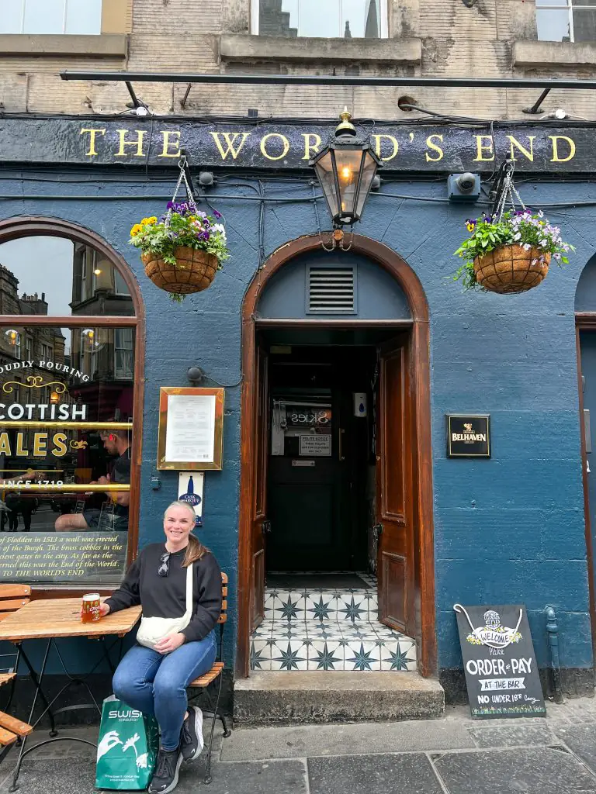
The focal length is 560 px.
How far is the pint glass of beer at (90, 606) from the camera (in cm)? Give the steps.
Endpoints: (90, 593), (90, 623)
True span ≈ 18.6 cm
Apparent span = 623 − 593 = 30 px
Distance from the camera = focal length × true span ÷ apparent span = 560 × 18.6 ÷ 30 = 347.2 cm
